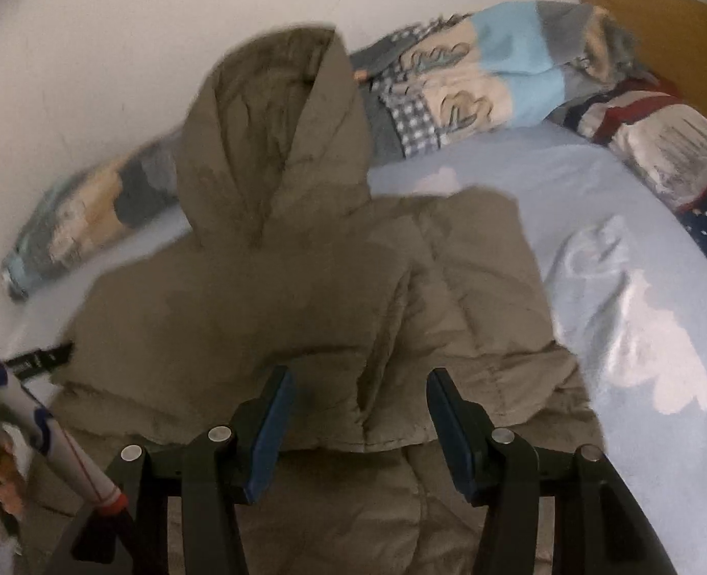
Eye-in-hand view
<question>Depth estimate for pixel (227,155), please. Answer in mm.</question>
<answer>349 mm, roughly.</answer>
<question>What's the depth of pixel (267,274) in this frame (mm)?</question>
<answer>It's about 207 mm away.</answer>
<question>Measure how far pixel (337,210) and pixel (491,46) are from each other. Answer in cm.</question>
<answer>About 39.6 cm, straight-line.</answer>
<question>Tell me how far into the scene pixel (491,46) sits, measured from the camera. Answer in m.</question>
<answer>Maybe 0.365 m.</answer>
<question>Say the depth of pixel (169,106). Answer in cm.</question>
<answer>Depth: 76.0 cm.</answer>
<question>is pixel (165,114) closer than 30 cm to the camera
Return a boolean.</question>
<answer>false</answer>
